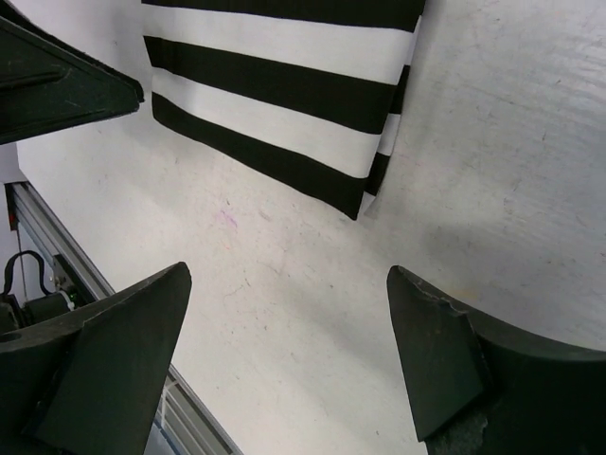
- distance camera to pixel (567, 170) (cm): 12.7
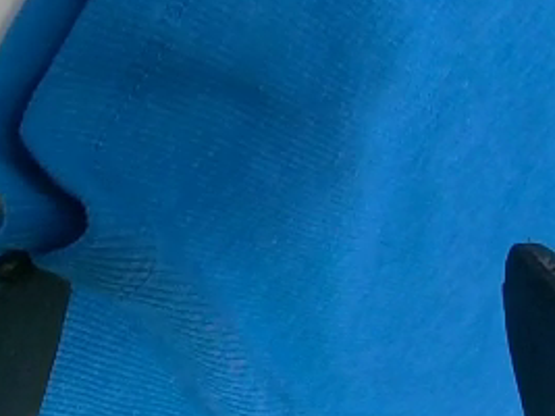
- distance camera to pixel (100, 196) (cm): 14.8
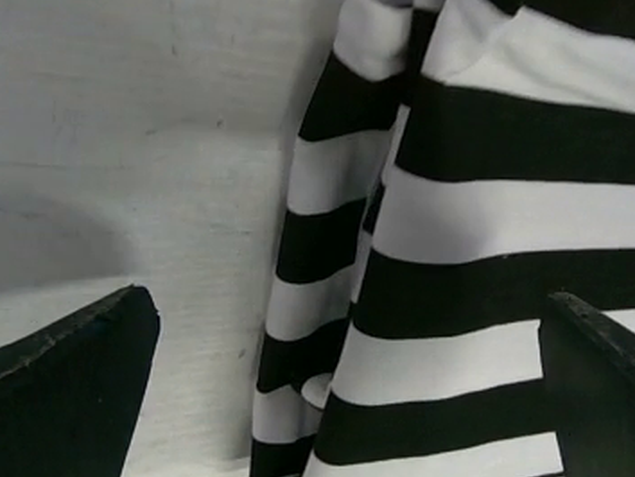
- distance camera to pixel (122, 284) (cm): 16.3
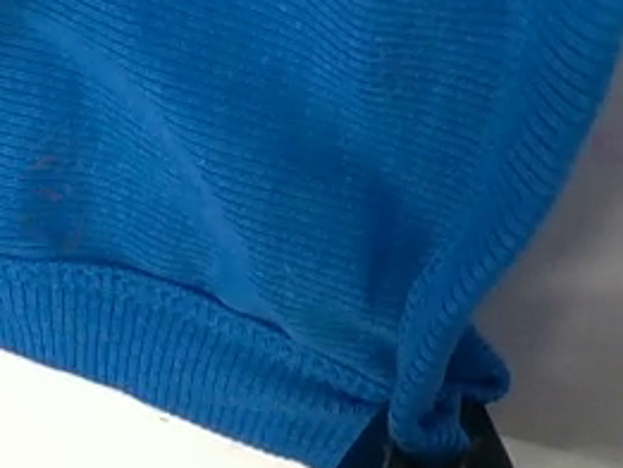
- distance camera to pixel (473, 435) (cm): 12.4
